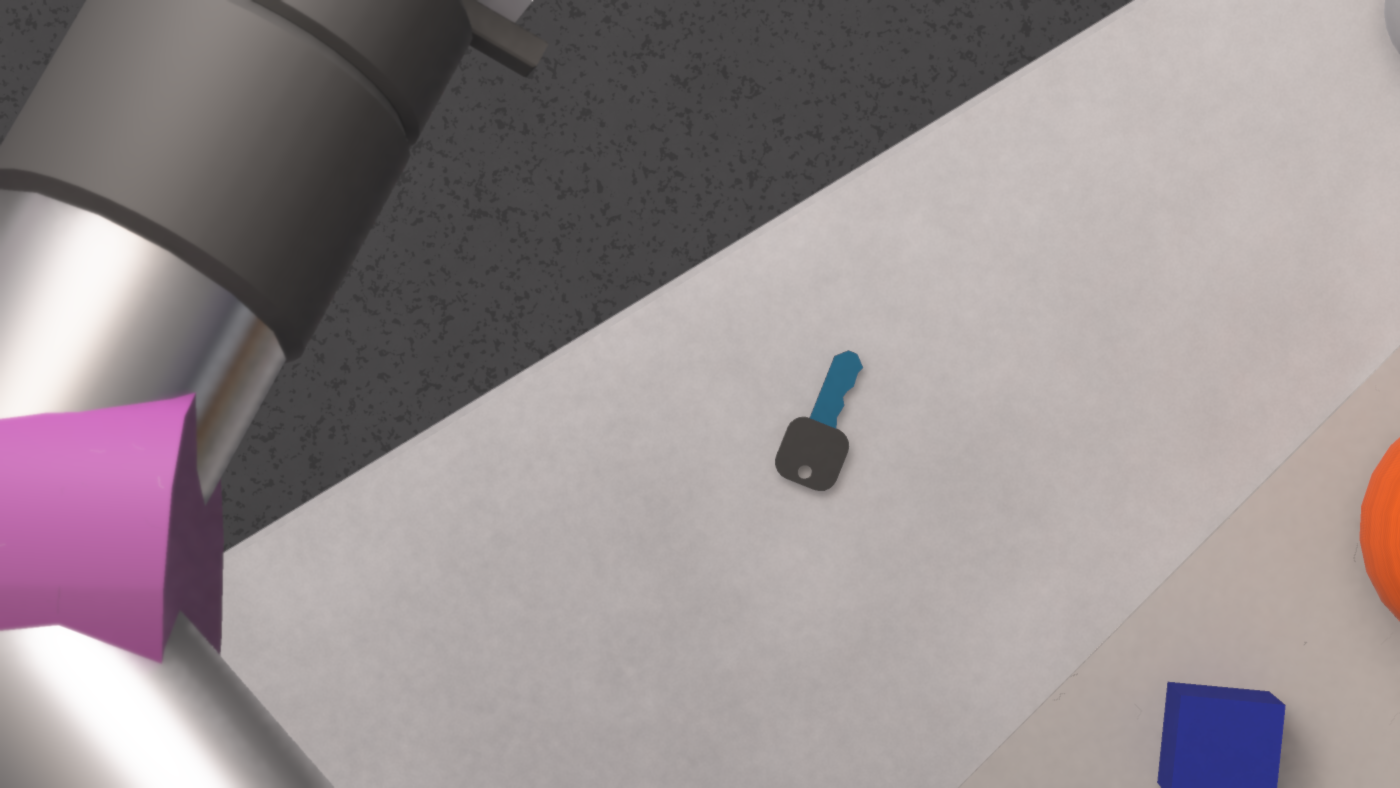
the key at (x=820, y=430) camera depth (millimeters) ... 1030
point (x=253, y=141) depth (millimeters) ... 658
shallower of point (x=836, y=456) and point (x=98, y=780) ... point (x=98, y=780)
point (x=1130, y=357) camera depth (millimeters) ... 1033
estimated 3D distance, point (x=579, y=302) to the key at (x=820, y=430) (millimeters) ... 707
point (x=209, y=711) compared to point (x=579, y=302), nearer ... point (x=209, y=711)
viewer distance to point (x=1250, y=622) (millimeters) ... 1034
